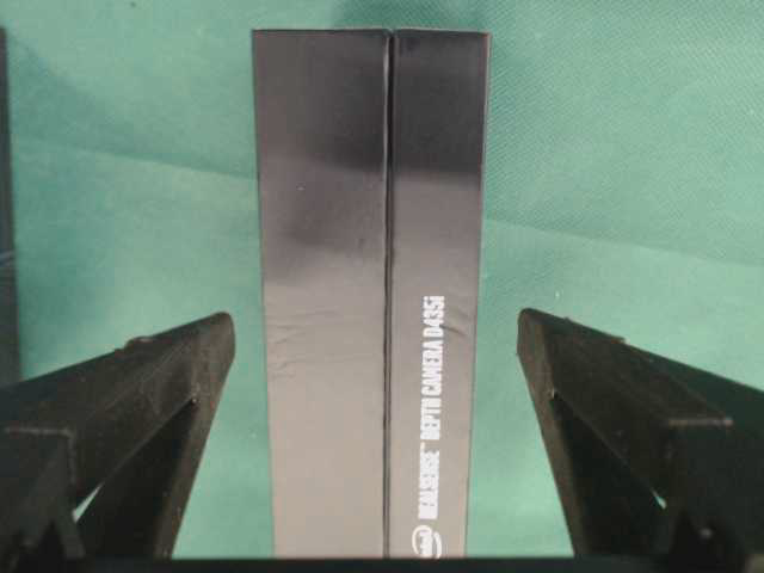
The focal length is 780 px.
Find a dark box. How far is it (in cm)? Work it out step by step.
Location: (371, 300)
Edges: (263, 292), (478, 292)
Size in pixels = 478 - 263 = 215 px
True size ~ 5.0 cm
Depth = focal length * true size / size in pixels = 780 * 5.0 / 215 = 18.1 cm
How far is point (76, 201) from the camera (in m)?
0.275
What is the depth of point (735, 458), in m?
0.082
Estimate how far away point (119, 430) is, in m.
0.103
